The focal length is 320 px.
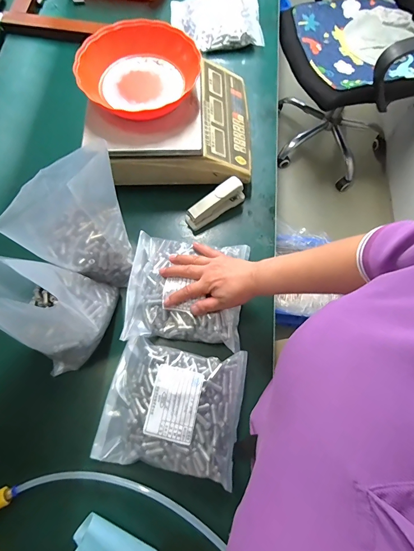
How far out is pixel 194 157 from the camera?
0.57 metres

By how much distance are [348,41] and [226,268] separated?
1.25 metres

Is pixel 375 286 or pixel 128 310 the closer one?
pixel 375 286

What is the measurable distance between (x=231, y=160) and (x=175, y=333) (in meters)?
0.33

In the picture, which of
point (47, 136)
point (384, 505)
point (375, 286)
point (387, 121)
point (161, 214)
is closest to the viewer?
point (384, 505)

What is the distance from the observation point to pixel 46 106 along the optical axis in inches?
29.41

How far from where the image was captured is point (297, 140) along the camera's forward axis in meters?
1.55

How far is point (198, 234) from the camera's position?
61.2cm

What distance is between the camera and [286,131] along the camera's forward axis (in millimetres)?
1754

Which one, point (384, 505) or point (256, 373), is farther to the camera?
point (256, 373)

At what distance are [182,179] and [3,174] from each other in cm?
39.2

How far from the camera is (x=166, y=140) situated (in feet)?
1.81

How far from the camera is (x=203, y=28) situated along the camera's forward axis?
77.8 centimetres

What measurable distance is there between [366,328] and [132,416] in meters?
0.38

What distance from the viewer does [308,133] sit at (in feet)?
5.02

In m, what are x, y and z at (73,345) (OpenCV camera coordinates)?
(-0.189, 0.099, 0.455)

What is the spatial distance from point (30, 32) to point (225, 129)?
586 mm

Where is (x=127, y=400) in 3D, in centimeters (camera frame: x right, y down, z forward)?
(-12.1, 19.0, 48.8)

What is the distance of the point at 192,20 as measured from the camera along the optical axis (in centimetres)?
79.2

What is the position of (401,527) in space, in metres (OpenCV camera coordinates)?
(0.094, 0.123, 0.156)

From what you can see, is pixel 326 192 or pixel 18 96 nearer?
pixel 18 96

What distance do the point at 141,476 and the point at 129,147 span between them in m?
0.53

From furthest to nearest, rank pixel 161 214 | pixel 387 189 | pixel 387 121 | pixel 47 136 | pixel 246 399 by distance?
pixel 387 189 > pixel 387 121 > pixel 47 136 > pixel 161 214 > pixel 246 399
